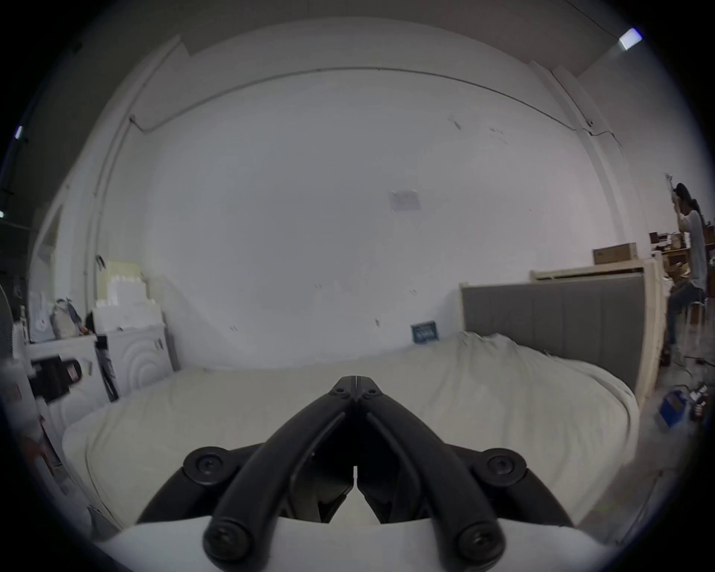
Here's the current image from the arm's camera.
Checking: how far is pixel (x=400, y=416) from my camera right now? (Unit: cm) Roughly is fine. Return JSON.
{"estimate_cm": 7}
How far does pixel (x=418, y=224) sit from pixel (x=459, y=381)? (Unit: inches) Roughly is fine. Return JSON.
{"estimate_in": 43}
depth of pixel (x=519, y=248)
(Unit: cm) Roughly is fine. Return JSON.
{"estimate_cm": 148}
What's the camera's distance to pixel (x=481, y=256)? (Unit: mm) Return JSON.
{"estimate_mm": 1436}
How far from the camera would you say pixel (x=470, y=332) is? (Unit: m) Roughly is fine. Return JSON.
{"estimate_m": 1.19}
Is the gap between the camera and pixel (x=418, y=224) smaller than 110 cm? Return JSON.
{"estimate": false}
